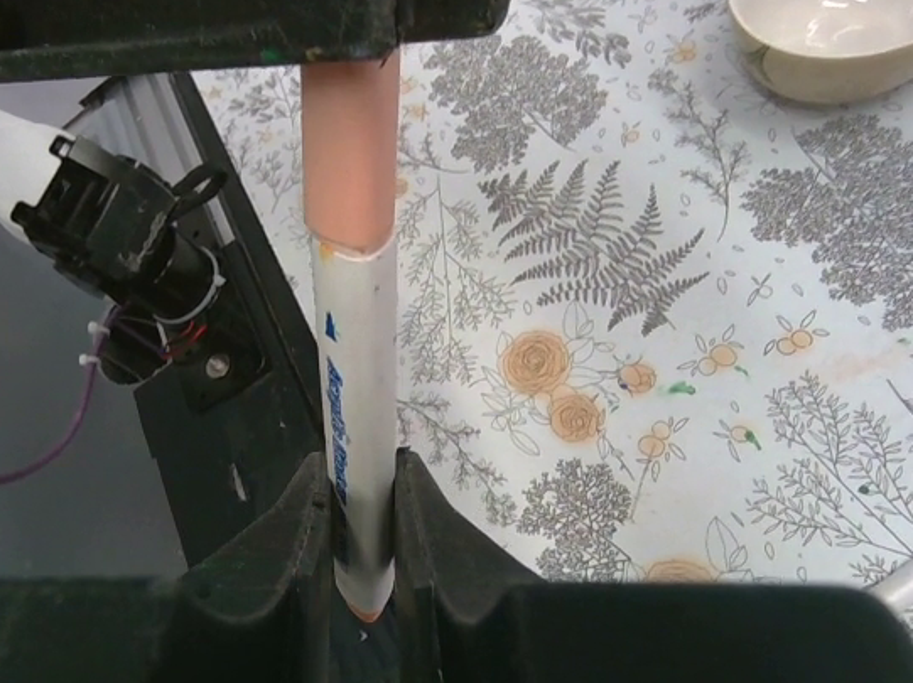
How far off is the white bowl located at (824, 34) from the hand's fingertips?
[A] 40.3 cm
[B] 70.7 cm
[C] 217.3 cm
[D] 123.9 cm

[A]

